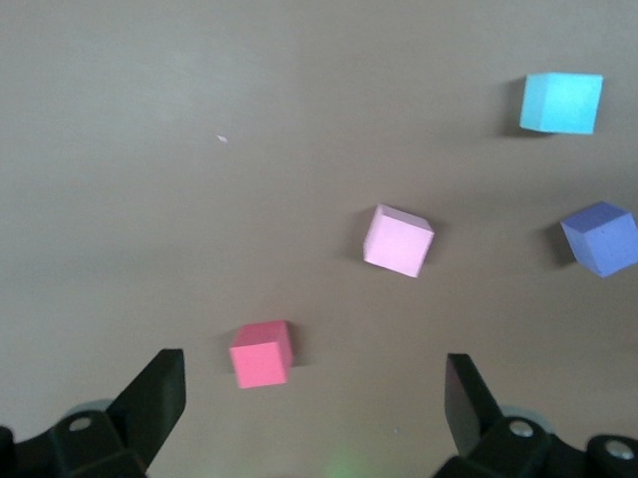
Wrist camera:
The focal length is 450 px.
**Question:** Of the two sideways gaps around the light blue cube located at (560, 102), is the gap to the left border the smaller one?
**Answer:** no

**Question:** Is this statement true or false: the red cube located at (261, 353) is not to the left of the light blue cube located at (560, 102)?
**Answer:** false

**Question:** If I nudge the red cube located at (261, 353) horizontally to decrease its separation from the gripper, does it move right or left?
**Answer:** right

